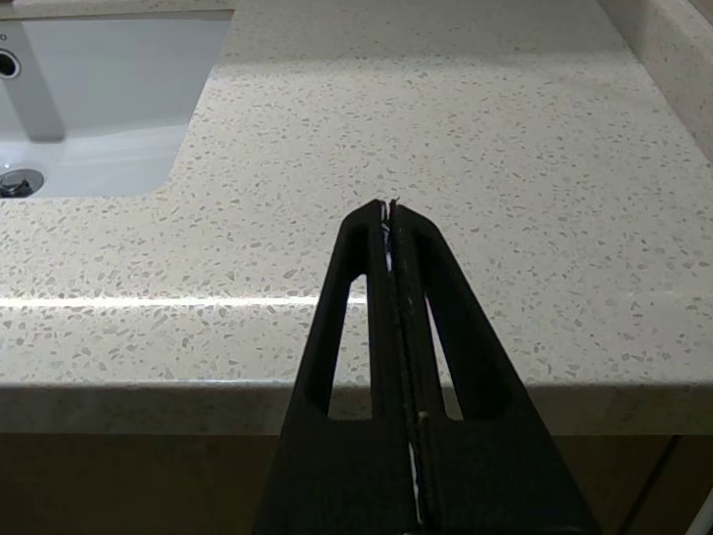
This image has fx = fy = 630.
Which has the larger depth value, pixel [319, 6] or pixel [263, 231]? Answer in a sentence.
Comparing how far pixel [319, 6] and pixel [263, 231] are from the camera, the farther is pixel [319, 6].

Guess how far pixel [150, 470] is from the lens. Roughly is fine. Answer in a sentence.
Pixel [150, 470] sits 0.29 meters from the camera.

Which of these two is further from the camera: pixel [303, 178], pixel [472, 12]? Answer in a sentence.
Comparing pixel [472, 12] and pixel [303, 178], the more distant object is pixel [472, 12].

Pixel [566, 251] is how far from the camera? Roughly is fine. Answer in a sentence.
In camera coordinates, pixel [566, 251] has a depth of 0.28 meters.

